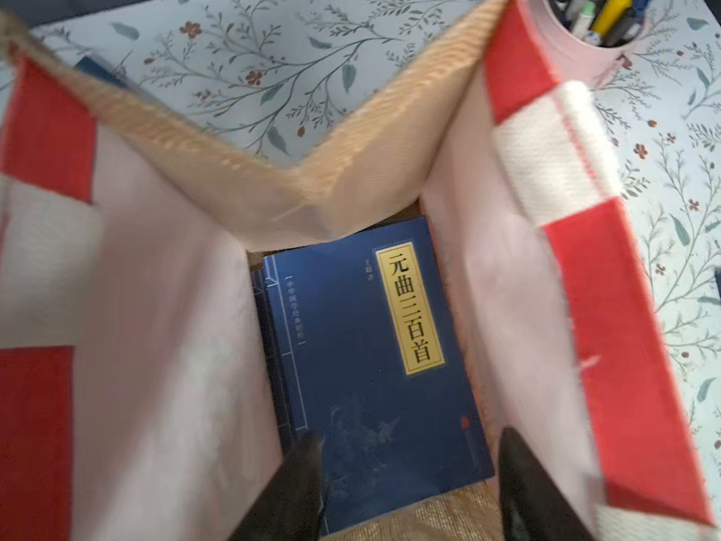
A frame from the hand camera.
<question>what's the in-plane offset to the canvas bag seen at (114, 448) from the tool tip's line
I need it in m. Number only. Positive means right and down.</question>
<answer>(-0.099, 0.030)</answer>
<question>Please say distance from gripper finger tip until the narrow yellow title label seen at (404, 289). I need it in m. Number only.</question>
<answer>0.201</answer>
<question>how far till the fingertips are even with the canvas bag seen at (114, 448)
I need it in m. Number only.</question>
<answer>0.021</answer>
